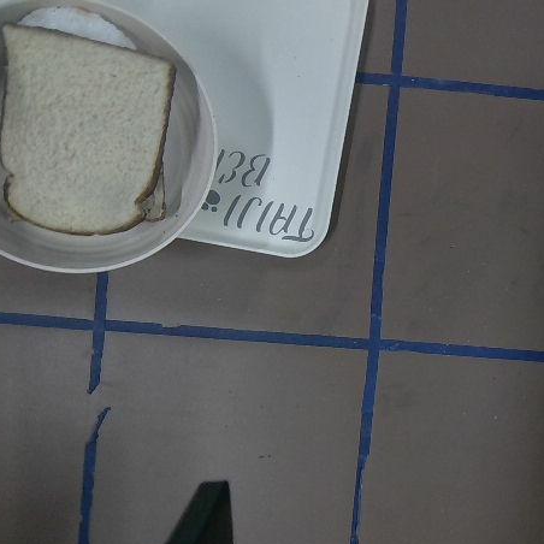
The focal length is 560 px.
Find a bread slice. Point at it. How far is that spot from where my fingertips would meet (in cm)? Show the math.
Where the fingertips would meet: at (397, 490), depth ≈ 16.0 cm
Bread slice: at (87, 102), depth ≈ 41.9 cm
Ahead = object depth - fingertip depth = 41.9 - 16.0 = 25.9 cm
Right of the fingertips ≈ -21.4 cm
Down from the fingertips ≈ -19.7 cm
Total distance = √(ahead² + right² + down²) = √(25.9² + (-21.4)² + (-19.7)²) = 38.9 cm
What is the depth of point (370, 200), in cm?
50.2
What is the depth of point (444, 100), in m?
0.50
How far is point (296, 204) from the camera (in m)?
0.50
